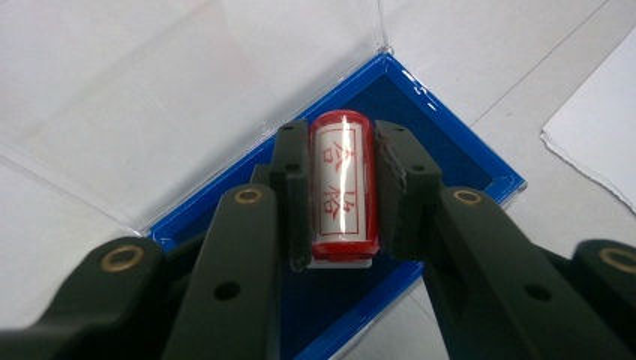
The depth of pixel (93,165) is 15.9 centimeters.
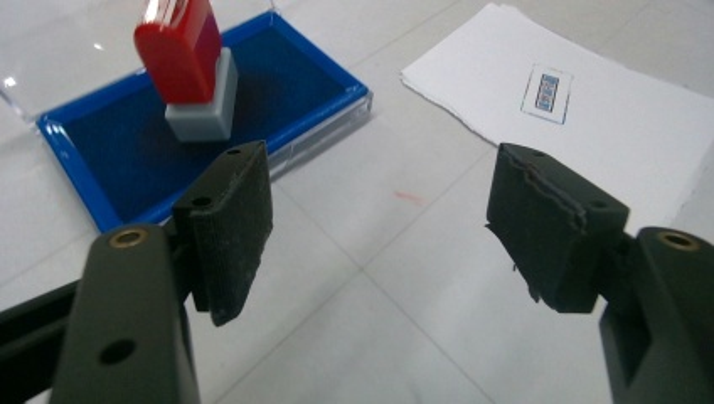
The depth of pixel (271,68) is 19.1 centimeters.
